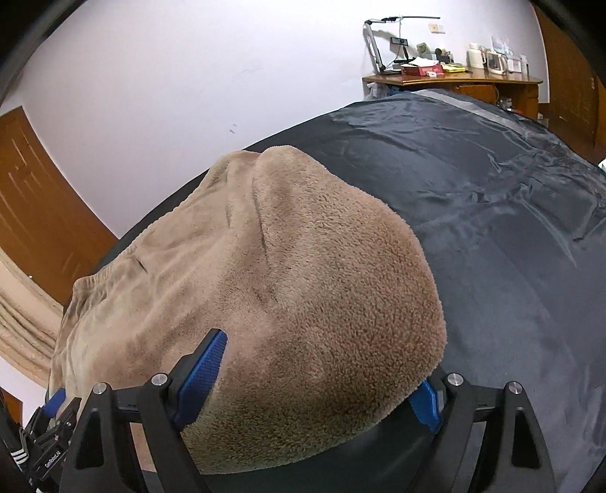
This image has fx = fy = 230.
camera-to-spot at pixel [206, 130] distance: 1.12m
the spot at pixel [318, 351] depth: 0.08m
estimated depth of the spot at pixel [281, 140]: 0.38m
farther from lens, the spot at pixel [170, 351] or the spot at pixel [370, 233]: The spot at pixel [170, 351]
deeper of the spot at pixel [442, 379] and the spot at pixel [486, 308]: The spot at pixel [486, 308]
